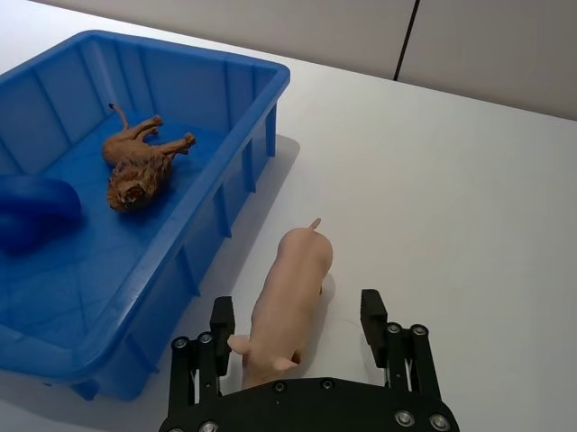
how about the spot at pixel <532, 342>, is it farther than 50 centimeters from the camera
True or false?
false
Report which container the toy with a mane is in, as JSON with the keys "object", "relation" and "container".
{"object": "toy lion", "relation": "in", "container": "blue plastic bin"}
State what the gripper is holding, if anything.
The gripper's jaws are open and it does not appear to be holding anything.
As seen in the photo, which lies farther from the camera: the spot at pixel <145, 336> or the table located at <452, 199>?
the table located at <452, 199>
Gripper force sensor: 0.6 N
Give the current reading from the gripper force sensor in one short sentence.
The gripper force sensor reads 0.6 N.
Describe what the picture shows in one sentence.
An open black gripper is above a white surface by a pink toy pig, beside a blue plastic bin holding a brown toy lion and a blue object.
